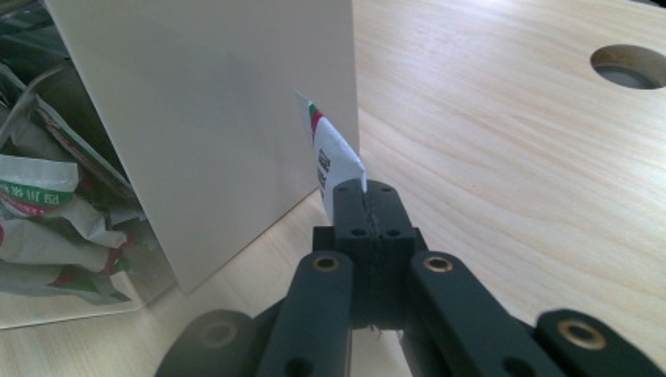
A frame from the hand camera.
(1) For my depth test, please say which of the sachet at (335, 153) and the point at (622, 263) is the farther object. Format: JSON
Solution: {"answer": "point at (622, 263)"}
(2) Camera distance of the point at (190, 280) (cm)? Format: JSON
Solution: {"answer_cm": 17}
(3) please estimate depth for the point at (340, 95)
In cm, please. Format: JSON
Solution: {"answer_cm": 16}
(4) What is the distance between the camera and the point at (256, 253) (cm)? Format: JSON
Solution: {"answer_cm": 18}
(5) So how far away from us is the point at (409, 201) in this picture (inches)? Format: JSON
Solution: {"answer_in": 7}
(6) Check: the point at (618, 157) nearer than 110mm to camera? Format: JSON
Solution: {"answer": false}
